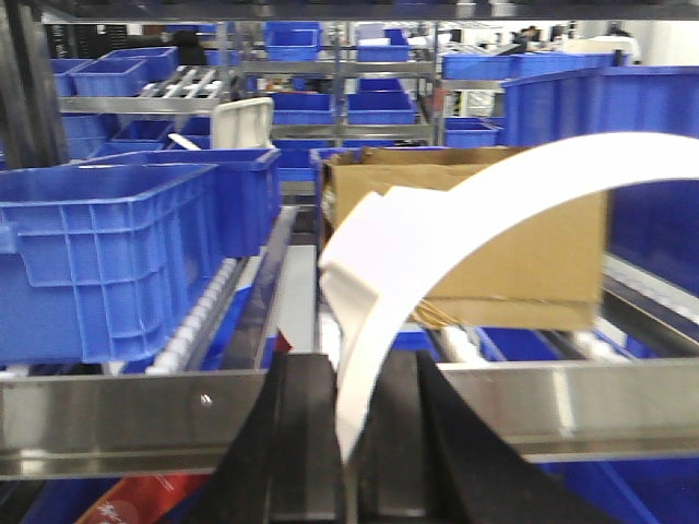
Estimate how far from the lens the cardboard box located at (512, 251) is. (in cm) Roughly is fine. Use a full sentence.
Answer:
The range from the camera to the cardboard box located at (512, 251) is 58 centimeters.
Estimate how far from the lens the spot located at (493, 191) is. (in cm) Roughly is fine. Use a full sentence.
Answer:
The spot located at (493, 191) has a depth from the camera of 10 centimeters.
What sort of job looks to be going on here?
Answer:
Handling items among storage bins
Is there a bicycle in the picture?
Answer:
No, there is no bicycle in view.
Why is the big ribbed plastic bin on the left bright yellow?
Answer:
The big plastic bin on the left is actually blue, not yellow.
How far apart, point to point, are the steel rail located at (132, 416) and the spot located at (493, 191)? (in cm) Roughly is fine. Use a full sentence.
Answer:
A straight line from the steel rail located at (132, 416) to the spot located at (493, 191) would be 45 centimeters long.
